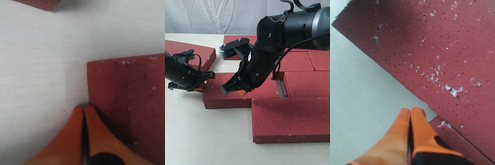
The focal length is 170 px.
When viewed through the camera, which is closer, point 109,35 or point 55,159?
point 55,159

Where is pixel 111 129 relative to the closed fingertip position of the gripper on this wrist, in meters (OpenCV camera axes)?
(0.015, 0.000, -0.023)

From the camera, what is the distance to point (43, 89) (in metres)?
0.115

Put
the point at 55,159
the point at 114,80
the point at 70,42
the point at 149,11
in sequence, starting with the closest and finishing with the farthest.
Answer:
the point at 55,159 < the point at 114,80 < the point at 70,42 < the point at 149,11

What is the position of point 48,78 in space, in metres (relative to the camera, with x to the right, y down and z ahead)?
(-0.023, -0.003, 0.115)

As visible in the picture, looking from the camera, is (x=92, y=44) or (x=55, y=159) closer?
(x=55, y=159)

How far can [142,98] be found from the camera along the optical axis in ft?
0.275

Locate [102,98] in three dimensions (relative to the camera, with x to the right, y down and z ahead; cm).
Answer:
(1.3, 1.0, 10.4)

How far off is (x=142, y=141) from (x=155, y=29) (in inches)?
4.07

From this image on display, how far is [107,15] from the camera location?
12.8 centimetres

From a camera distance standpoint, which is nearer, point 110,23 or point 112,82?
point 112,82

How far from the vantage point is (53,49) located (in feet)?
0.374

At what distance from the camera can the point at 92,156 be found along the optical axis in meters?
0.064

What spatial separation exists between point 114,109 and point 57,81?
0.045 m

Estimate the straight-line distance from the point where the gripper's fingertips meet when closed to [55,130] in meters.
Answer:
0.022

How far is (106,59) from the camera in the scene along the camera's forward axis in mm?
131

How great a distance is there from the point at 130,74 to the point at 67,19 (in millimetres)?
62

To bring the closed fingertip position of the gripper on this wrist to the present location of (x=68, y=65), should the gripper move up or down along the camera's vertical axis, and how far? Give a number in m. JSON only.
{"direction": "up", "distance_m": 0.038}

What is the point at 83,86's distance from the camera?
0.414 feet

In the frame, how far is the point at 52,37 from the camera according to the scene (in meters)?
0.113

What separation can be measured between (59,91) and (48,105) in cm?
1.2

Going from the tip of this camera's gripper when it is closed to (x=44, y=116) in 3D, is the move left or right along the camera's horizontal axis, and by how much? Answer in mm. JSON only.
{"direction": "left", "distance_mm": 27}

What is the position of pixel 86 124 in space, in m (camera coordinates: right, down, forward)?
(0.002, 0.024, 0.098)

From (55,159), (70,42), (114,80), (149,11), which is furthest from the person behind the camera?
(149,11)

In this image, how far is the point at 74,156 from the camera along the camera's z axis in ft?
0.210

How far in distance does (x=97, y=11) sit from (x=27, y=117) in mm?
90

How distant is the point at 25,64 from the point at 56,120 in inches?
1.73
